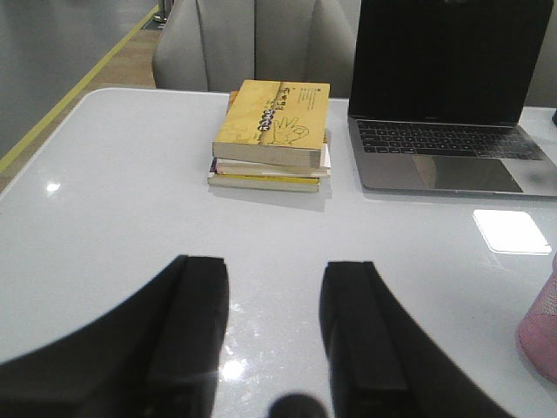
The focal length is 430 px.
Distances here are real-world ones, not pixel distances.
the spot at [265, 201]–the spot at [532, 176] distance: 39 cm
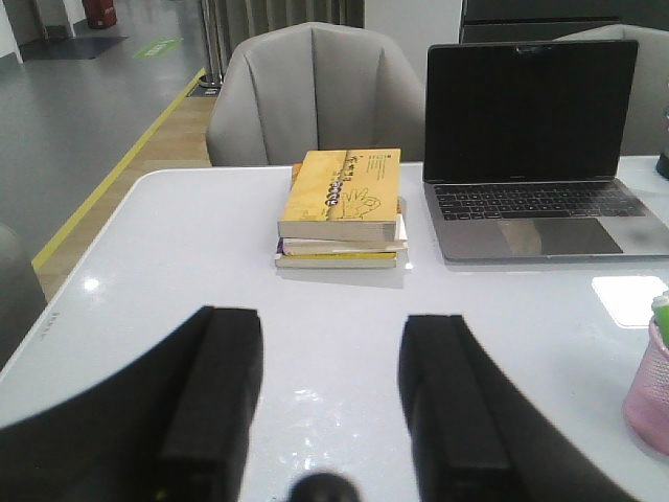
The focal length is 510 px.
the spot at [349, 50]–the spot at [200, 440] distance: 110 cm
